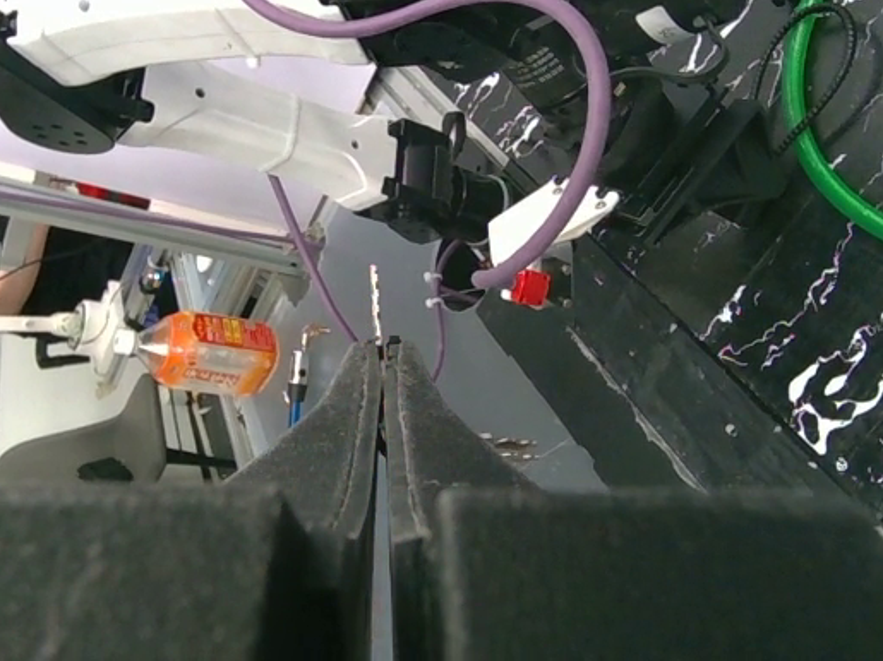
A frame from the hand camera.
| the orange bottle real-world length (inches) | 7.0 |
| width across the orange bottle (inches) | 3.9 |
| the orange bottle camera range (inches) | 36.4 |
